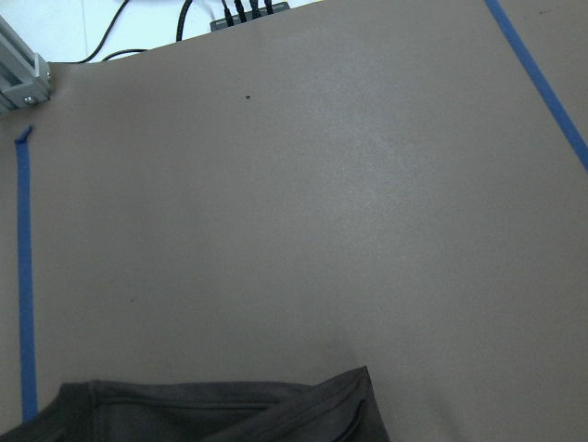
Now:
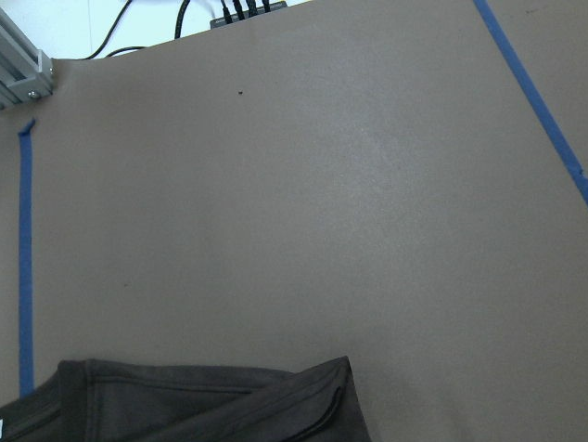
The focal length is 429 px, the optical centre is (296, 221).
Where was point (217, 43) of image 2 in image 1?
[221, 45]
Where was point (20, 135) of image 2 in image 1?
[17, 142]
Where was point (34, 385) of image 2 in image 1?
[38, 409]
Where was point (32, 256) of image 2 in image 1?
[32, 271]
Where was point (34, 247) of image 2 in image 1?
[34, 261]
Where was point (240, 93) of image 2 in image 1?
[247, 97]
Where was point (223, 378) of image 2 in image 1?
[237, 398]
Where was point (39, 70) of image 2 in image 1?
[36, 74]
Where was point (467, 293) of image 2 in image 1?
[491, 305]
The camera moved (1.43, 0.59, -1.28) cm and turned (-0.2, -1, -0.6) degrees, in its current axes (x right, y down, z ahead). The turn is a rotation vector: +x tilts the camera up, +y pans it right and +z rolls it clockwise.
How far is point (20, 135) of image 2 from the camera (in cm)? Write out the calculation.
Match in image 1: (17, 142)
Lens distortion: small
Without the rotation = (17, 142) rotated by (0.2, 1, 0.6) degrees = (28, 138)
Shift in x = 28 - 20 = 8 px, too small to triangulate
Depth by eye: about 36.6 cm
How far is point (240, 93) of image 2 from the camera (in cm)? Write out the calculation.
Match in image 1: (247, 97)
Lens distortion: small
Without the rotation = (247, 97) rotated by (0.2, 1, 0.6) degrees = (256, 95)
Shift in x = 256 - 240 = 16 px
Pixels from centre = 256 - 296 = -40 px
Depth = (focal length * move right - pixels from centre * move ahead) / shift = (429 * 1.43 - (-40) * (-1.28)) / 16 = (613.47 - 51.2) / 16 = 562.27 / 16 = 35.1 cm
